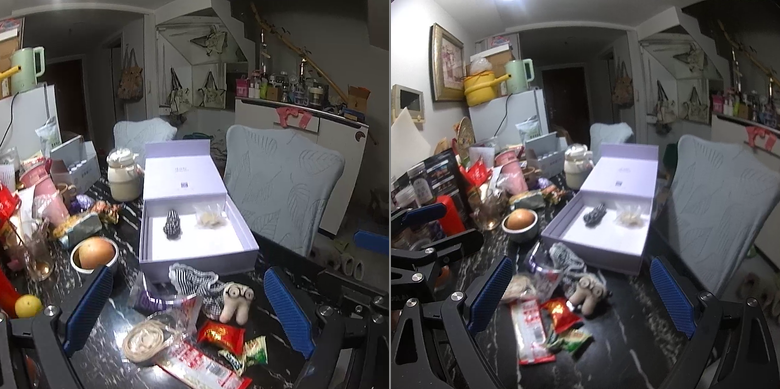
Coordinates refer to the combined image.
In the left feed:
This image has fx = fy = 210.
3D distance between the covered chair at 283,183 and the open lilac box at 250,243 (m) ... 0.35
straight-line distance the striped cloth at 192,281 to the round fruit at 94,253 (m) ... 0.18
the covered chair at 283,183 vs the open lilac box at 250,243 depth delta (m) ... 0.26
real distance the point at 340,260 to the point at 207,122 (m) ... 2.02
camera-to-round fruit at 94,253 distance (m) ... 0.33
